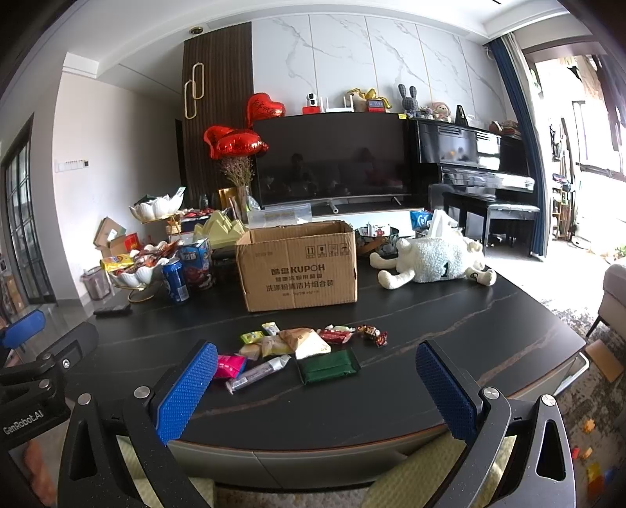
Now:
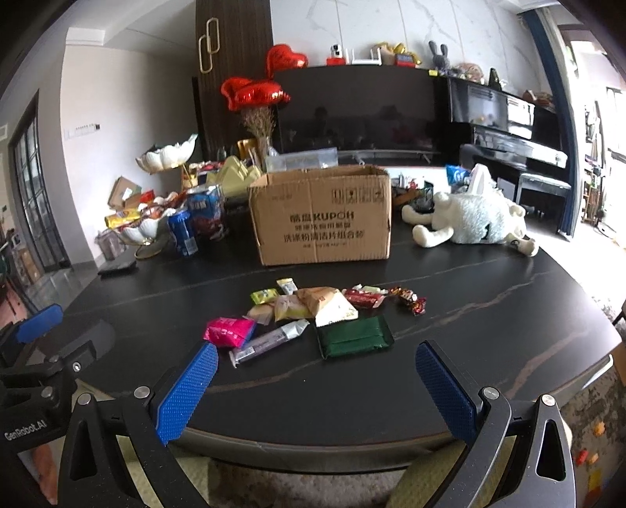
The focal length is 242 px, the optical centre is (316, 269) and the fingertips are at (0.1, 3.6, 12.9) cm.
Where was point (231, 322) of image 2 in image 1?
[226, 358]
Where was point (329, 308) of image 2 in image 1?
[306, 344]
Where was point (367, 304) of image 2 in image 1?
[338, 341]
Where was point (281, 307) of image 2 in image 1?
[267, 346]
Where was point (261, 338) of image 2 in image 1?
[252, 370]
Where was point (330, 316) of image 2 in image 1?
[307, 350]
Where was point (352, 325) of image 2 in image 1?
[326, 357]
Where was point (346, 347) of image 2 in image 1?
[321, 374]
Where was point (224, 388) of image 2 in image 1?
[221, 411]
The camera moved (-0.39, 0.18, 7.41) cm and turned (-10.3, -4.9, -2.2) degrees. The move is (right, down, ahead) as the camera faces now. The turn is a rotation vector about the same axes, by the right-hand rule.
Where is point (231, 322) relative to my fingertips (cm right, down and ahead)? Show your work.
In image 1: (226, 358)
Lens distortion: too large to triangulate
Depth ≈ 29.4 cm
Right of the camera ≈ -11.1 cm
Down from the camera ≈ 6.9 cm
Offset = (right, down, depth) - fingertips = (-11.1, 6.9, 29.4) - (0.1, 3.6, 12.9) = (-11.2, 3.3, 16.5) cm
Between the fingers? no
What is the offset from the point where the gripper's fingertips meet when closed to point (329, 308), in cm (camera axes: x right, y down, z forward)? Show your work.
In image 1: (306, 344)
Lens distortion: too large to triangulate
Depth ≈ 29.1 cm
Right of the camera = (x - centre x) · depth / focal length = (329 - 316) · 29.1 / 242 = 1.6 cm
Down from the camera = (y - centre y) · depth / focal length = (308 - 269) · 29.1 / 242 = 4.7 cm
Offset = (right, down, depth) - fingertips = (1.6, 4.7, 29.1) - (0.1, 3.6, 12.9) = (1.5, 1.1, 16.2) cm
Between the fingers? no
